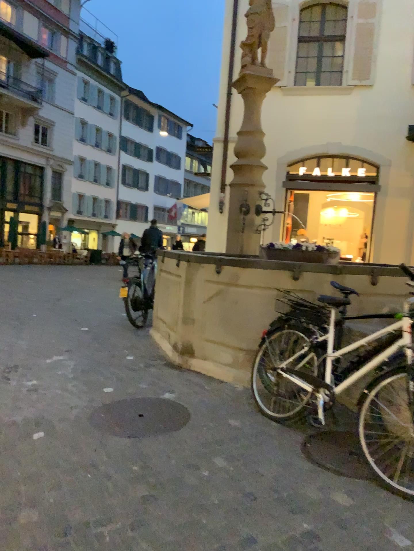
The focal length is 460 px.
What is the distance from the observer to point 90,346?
4992 mm

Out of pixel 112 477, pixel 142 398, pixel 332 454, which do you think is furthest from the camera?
pixel 142 398

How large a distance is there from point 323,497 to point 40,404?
6.92ft

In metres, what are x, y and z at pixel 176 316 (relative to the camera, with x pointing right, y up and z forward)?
(-0.29, -0.47, 4.54)

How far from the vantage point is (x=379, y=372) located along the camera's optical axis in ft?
9.20

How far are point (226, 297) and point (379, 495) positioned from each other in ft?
7.06

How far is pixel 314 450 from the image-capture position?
9.12ft

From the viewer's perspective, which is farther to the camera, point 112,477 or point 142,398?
point 142,398

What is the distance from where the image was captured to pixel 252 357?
3.95m

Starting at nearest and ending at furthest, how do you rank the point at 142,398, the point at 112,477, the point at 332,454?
1. the point at 112,477
2. the point at 332,454
3. the point at 142,398

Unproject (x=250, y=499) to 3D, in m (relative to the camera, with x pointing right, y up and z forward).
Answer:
(0.22, -1.14, 2.27)

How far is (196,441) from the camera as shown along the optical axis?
2863 mm

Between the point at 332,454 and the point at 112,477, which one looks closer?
the point at 112,477

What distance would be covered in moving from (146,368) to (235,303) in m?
1.06

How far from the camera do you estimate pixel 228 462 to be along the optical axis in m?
2.61

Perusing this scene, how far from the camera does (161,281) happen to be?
4.78 m

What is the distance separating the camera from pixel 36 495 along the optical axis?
225 cm

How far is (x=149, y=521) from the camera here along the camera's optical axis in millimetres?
2072

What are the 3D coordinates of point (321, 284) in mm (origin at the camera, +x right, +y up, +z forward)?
(976, -124, 3885)

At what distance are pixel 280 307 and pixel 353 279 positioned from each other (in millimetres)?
700

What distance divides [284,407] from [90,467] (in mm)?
1435

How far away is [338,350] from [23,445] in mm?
2043
